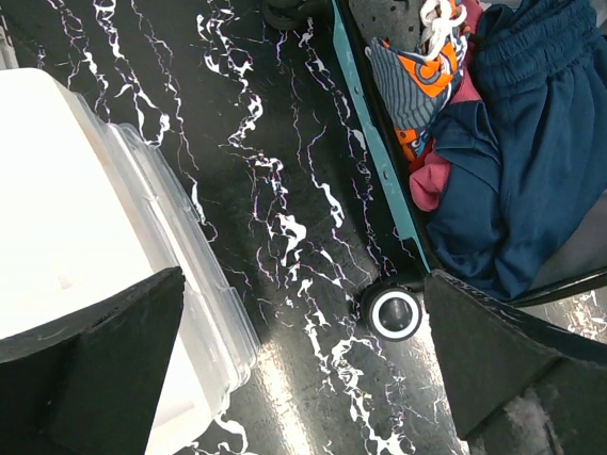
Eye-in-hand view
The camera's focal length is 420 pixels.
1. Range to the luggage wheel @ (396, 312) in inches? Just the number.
16.0
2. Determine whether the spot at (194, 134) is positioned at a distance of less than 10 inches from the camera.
no
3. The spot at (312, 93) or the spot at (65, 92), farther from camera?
spot at (312, 93)
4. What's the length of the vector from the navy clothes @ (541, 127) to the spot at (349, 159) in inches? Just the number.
8.4
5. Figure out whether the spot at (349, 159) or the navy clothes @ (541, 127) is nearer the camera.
navy clothes @ (541, 127)
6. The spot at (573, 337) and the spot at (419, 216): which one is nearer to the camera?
spot at (573, 337)
